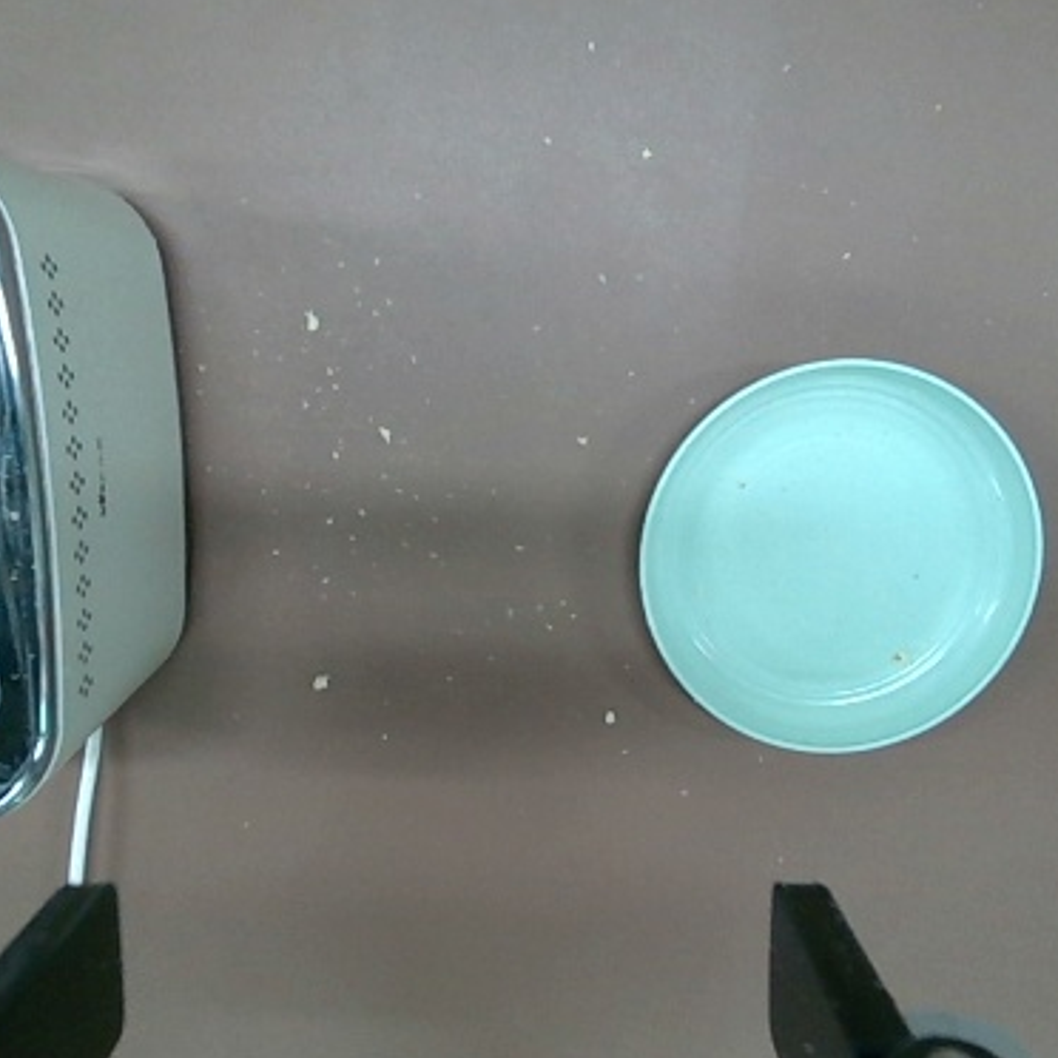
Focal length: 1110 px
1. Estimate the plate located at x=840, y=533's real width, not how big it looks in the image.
0.199 m.
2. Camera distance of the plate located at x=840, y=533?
0.553 m.
